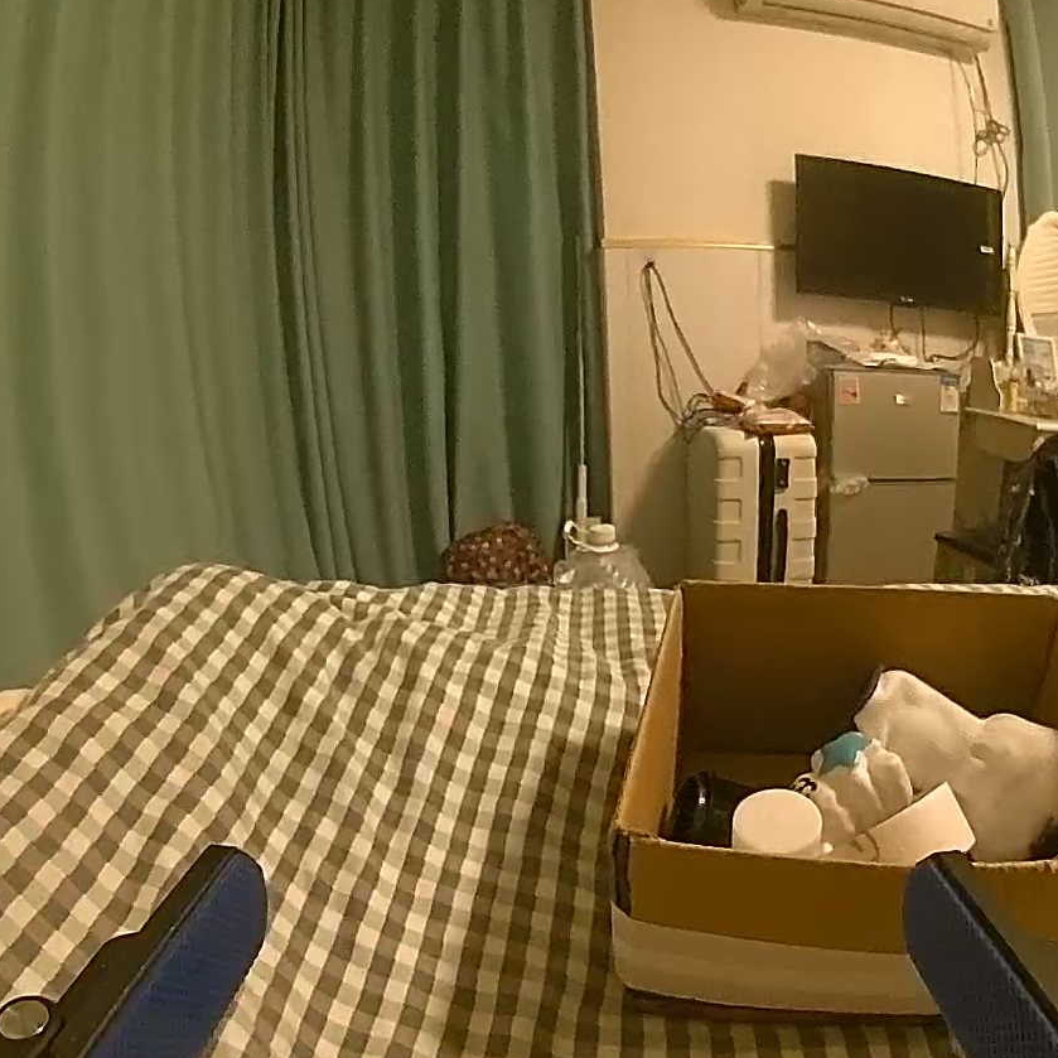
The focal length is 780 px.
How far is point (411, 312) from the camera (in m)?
2.133
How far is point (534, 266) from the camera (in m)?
2.118
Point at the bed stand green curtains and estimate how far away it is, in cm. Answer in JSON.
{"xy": [261, 251], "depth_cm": 182.8}
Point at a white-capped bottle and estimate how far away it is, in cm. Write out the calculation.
Position in the image: (778, 821)
Opposite edges: (732, 820), (822, 825)
Apparent size = sqrt((822 - 732)^2 + (825 - 820)^2) = 90 px
Real size ≈ 3.2 cm
Depth = focal length * real size / apparent size = 780 * 3.2 / 90 = 27.7 cm
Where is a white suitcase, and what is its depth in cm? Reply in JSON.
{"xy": [753, 503], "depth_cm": 189.6}
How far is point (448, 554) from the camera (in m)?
2.326
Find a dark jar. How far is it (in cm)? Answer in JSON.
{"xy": [705, 806], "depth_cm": 35.0}
